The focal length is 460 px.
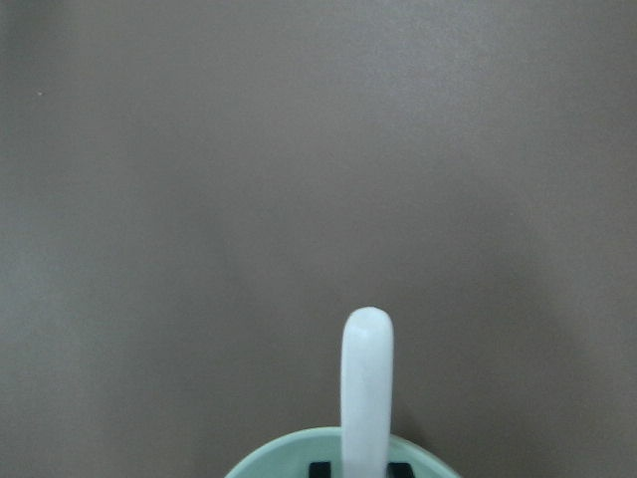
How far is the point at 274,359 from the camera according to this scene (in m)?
0.250

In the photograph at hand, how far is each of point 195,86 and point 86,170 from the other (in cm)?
9.7

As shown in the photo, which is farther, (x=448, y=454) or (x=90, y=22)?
(x=90, y=22)

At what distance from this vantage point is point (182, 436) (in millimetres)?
261

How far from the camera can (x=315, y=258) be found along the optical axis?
25.2cm

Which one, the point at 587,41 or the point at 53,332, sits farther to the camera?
the point at 53,332

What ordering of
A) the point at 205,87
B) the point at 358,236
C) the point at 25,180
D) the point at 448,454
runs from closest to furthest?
the point at 448,454 → the point at 358,236 → the point at 205,87 → the point at 25,180

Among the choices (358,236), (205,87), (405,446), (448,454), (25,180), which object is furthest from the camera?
(25,180)

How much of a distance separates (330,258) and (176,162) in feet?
0.396

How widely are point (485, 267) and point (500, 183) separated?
4.2 centimetres

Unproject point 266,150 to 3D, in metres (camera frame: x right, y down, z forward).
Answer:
(-0.032, -0.051, 0.271)

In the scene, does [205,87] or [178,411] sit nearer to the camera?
[178,411]

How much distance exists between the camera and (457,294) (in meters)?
0.225

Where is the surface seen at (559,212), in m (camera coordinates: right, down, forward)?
(0.113, -0.012, 0.216)

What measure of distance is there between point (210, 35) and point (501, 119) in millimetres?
189

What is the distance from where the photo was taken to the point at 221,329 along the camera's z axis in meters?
0.263

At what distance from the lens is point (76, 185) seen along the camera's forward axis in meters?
0.315

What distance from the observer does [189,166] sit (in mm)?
287

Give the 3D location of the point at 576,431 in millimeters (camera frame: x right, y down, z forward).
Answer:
(112, 85, 200)

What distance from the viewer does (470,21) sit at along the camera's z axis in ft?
0.801

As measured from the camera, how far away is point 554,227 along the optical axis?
0.215 m

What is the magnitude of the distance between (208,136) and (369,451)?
0.207 meters

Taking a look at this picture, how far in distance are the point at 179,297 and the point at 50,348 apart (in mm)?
103
